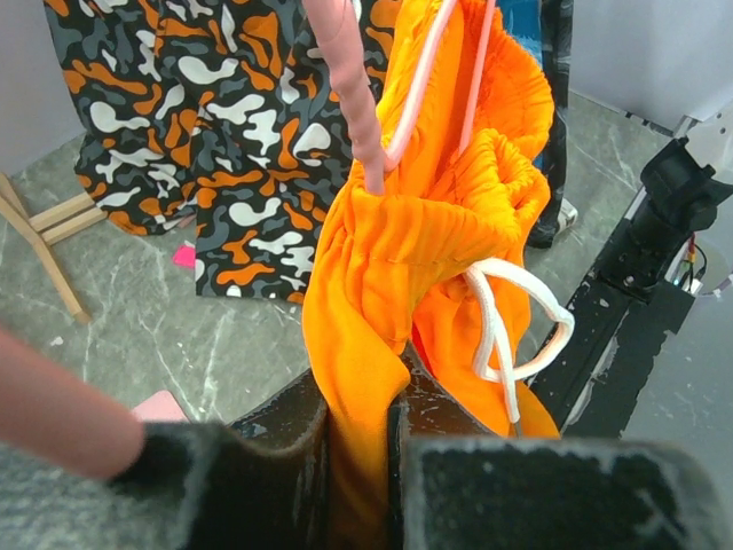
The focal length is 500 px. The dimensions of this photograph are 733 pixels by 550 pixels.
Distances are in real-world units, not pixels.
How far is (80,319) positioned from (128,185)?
0.578 ft

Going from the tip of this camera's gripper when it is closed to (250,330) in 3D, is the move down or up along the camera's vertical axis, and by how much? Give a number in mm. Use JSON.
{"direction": "down", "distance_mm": 45}

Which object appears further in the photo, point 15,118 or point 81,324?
point 15,118

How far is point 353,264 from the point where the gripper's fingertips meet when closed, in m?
0.049

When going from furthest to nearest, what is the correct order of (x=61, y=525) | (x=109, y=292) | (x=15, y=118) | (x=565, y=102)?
(x=15, y=118) → (x=109, y=292) → (x=565, y=102) → (x=61, y=525)

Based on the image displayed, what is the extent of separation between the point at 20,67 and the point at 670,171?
793 mm

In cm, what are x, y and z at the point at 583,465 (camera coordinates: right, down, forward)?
(1.4, 1.3, 3.2)

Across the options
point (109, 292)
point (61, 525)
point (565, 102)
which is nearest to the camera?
point (61, 525)

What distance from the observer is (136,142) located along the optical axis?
620 mm

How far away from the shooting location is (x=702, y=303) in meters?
0.577

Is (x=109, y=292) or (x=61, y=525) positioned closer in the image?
(x=61, y=525)

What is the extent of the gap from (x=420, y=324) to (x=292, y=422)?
0.244 ft

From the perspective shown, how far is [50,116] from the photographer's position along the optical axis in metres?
0.706

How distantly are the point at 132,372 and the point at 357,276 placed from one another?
516 millimetres

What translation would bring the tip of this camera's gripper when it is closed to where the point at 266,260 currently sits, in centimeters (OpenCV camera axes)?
(-12.2, -3.5, 45.3)

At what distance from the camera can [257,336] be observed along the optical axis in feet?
1.856

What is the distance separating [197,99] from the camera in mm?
563

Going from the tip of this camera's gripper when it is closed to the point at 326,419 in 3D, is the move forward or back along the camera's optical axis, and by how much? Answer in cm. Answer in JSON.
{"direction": "back", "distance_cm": 6.9}

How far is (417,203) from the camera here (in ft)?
0.334

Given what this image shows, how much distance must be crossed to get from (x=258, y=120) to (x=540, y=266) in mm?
381

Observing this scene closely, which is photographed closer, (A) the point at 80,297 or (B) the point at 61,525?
(B) the point at 61,525

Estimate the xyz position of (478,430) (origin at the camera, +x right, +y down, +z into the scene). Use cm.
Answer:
(1.7, 2.3, 7.2)

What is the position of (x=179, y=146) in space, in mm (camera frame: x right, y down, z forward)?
(-227, -157, 617)

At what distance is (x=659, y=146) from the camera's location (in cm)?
73.3

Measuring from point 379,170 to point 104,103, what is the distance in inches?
24.36

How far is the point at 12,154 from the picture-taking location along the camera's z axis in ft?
2.284

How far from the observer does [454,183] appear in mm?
148
